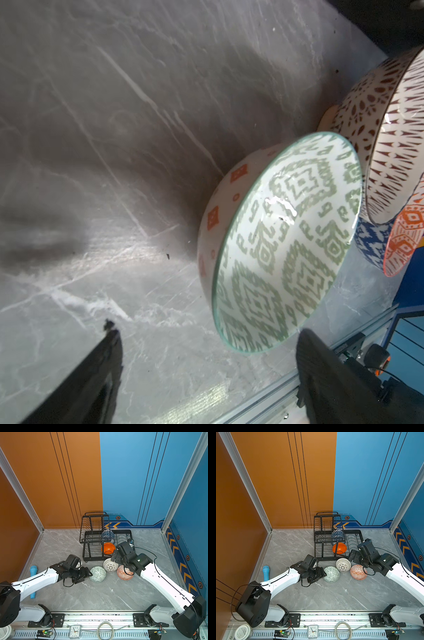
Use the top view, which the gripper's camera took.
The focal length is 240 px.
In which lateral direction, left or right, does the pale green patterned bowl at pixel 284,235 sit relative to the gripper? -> To reach the pale green patterned bowl at pixel 284,235, the hand has to go right.
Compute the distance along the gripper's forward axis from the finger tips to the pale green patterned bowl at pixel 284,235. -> The forward distance from the fingertips along the tool axis to the pale green patterned bowl at pixel 284,235 is 3.7 inches.
